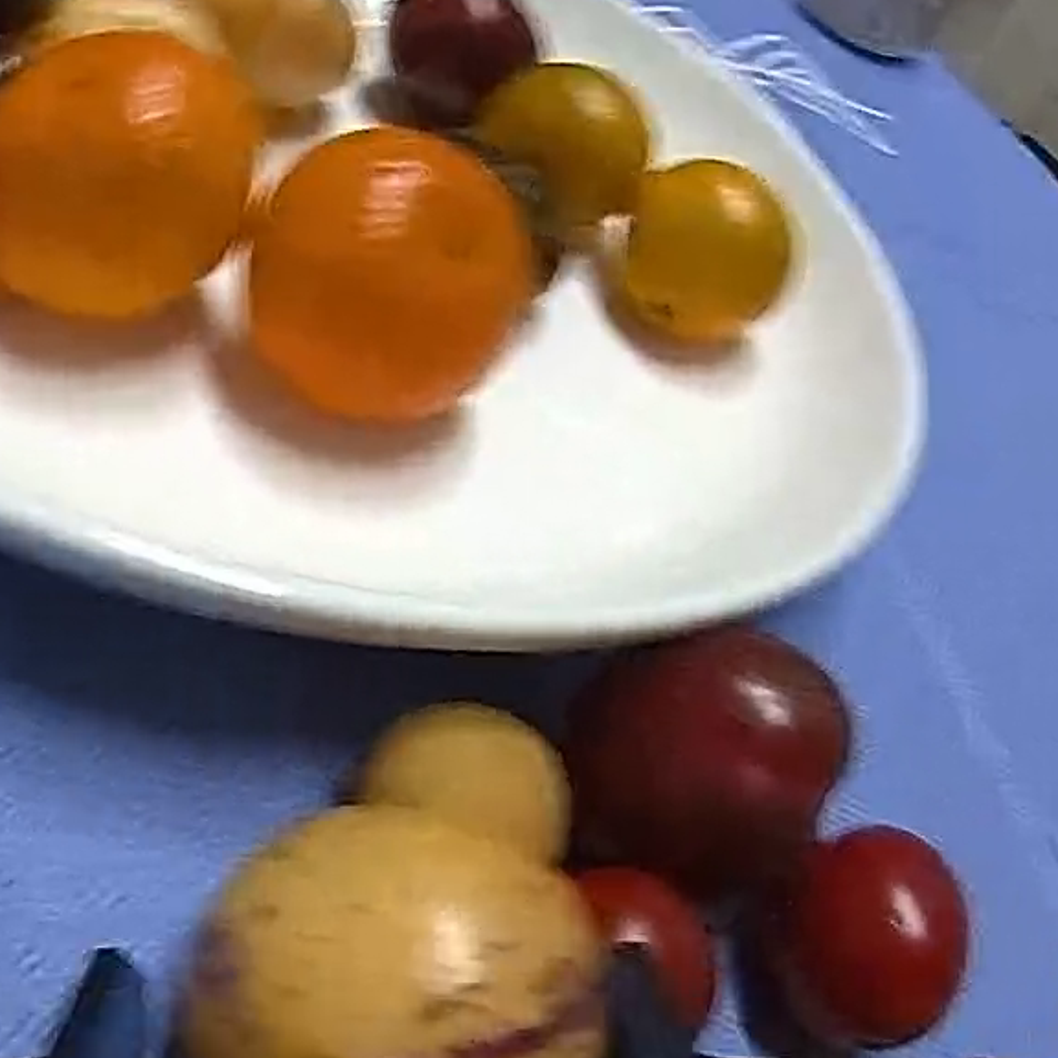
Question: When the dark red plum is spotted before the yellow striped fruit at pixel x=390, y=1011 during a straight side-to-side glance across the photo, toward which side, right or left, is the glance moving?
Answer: Left

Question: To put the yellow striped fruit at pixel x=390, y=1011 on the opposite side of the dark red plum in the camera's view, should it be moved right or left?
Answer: Right

